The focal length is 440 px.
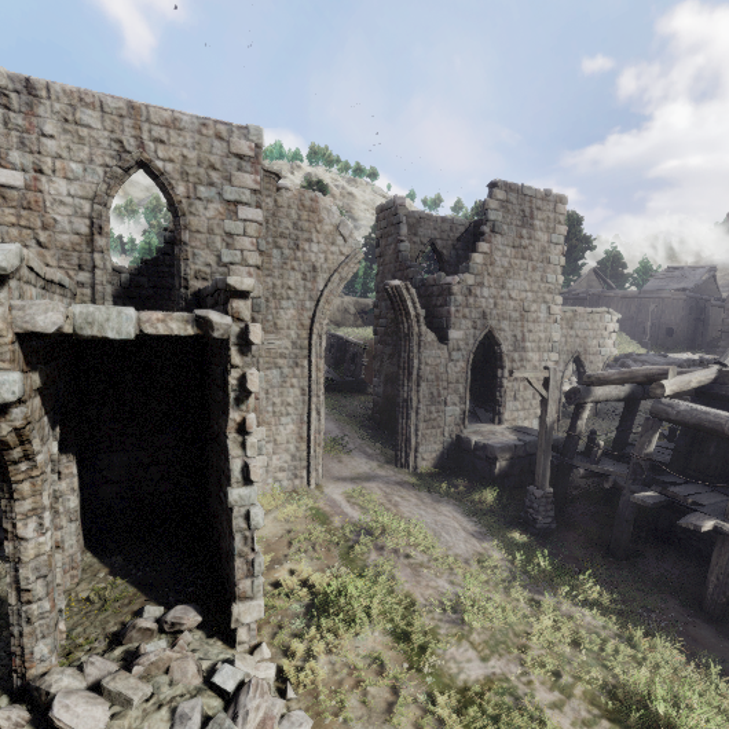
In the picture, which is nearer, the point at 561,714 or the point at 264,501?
the point at 561,714

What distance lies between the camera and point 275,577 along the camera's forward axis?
9933mm

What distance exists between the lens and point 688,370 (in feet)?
41.0

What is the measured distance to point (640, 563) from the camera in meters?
11.3

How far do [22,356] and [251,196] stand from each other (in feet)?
26.0

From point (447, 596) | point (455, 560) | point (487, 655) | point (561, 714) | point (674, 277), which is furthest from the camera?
point (674, 277)

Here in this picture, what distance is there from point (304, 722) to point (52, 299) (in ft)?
27.4

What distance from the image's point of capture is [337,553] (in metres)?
10.9

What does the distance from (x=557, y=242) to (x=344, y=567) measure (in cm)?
1562

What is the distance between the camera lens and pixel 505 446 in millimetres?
15048

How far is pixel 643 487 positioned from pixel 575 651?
480 centimetres

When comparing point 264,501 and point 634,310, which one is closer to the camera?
point 264,501

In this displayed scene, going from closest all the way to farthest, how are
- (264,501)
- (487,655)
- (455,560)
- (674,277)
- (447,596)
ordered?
(487,655) < (447,596) < (455,560) < (264,501) < (674,277)

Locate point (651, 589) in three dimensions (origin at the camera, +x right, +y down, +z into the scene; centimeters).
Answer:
(691, 542, 1018)

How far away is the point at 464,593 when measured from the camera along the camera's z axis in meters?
9.11

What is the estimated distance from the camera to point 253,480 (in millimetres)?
8044

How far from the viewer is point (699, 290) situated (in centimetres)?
4563

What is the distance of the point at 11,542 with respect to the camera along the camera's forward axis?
6.70 metres

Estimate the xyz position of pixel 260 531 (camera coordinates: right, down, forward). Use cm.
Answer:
(-276, 449, 1173)

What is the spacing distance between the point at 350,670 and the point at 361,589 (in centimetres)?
195

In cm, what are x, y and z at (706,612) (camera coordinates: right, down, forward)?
(763, 554, 938)

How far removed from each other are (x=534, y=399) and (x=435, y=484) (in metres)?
6.72

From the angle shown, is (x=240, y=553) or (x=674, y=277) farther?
(x=674, y=277)
